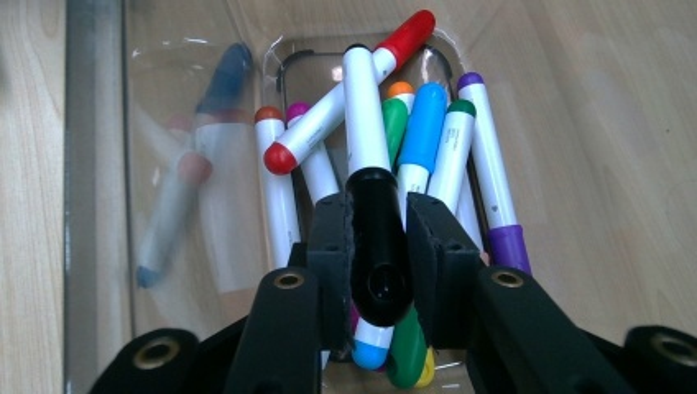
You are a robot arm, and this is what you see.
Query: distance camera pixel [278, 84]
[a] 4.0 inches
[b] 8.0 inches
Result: [b] 8.0 inches
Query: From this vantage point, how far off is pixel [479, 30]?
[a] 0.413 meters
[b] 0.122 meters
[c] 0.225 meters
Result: [c] 0.225 meters
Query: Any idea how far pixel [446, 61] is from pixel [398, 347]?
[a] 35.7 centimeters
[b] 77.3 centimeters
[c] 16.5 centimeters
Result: [c] 16.5 centimeters
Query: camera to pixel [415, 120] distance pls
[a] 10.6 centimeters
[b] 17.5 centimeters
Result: [b] 17.5 centimeters
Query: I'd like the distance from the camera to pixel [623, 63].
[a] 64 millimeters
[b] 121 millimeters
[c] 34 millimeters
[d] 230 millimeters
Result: [d] 230 millimeters
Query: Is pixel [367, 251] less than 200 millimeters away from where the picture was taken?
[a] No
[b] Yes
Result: [b] Yes
